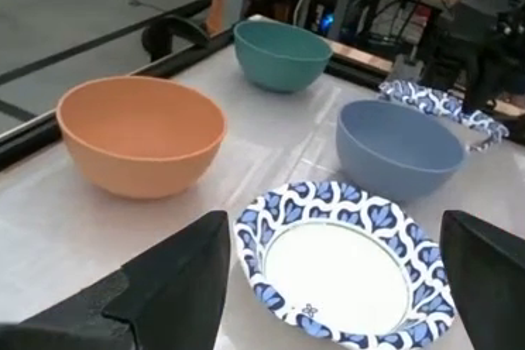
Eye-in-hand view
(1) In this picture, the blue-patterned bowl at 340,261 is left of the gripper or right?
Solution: Right
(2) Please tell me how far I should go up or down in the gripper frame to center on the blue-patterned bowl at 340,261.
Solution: 7.2 inches down
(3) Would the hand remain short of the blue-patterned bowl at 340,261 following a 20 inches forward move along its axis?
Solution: Nope
